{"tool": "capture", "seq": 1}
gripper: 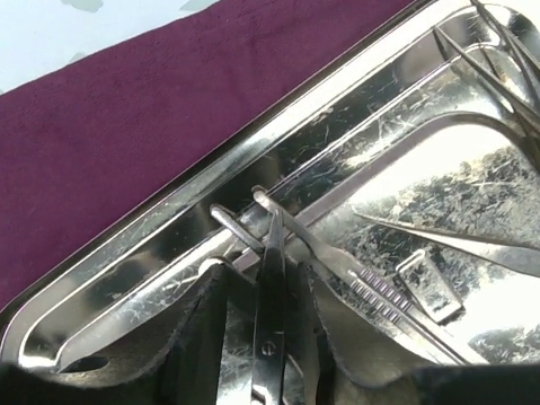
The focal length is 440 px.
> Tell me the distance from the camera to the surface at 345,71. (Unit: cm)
The camera is 15.0cm from the surface at 345,71.
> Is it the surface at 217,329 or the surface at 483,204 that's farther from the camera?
The surface at 483,204 lies farther out.
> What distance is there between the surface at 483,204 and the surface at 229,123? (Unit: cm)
It comes to 9.3cm.
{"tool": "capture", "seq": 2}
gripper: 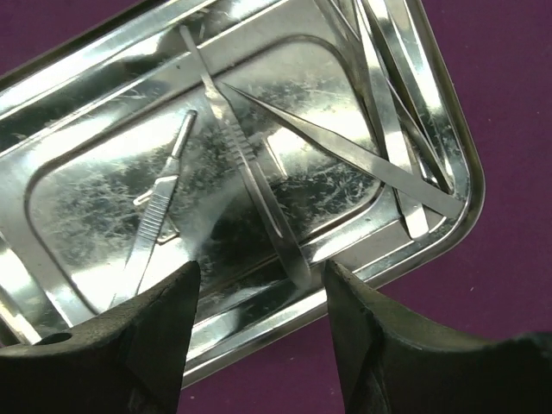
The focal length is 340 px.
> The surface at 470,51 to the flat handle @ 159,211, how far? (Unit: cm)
Somewhere around 17.0cm.
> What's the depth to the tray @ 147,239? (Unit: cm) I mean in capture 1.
Approximately 15.9cm.
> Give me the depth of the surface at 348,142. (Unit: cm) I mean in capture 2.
Somewhere near 16.3cm.
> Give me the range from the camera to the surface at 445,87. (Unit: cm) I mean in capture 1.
14.8cm or so.
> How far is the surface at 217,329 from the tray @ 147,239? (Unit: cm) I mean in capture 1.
Approximately 5.4cm.
